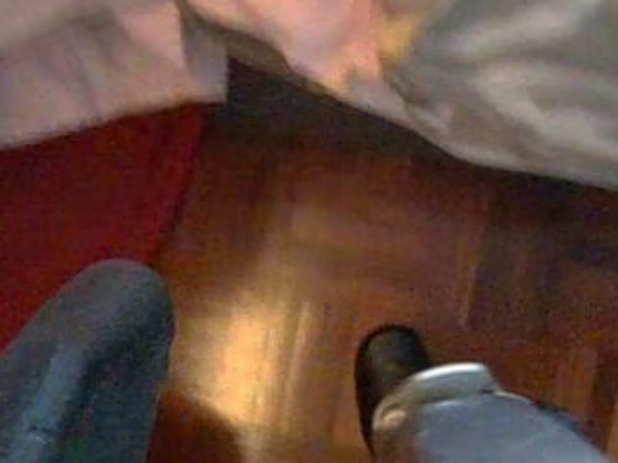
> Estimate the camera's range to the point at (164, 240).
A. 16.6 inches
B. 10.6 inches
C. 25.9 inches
C
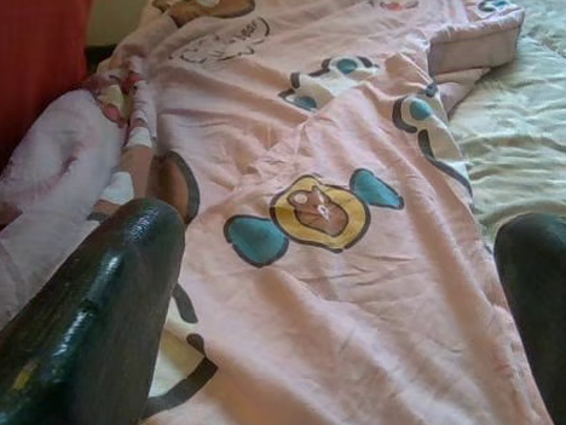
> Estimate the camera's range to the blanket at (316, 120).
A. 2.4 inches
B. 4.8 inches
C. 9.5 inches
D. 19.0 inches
D
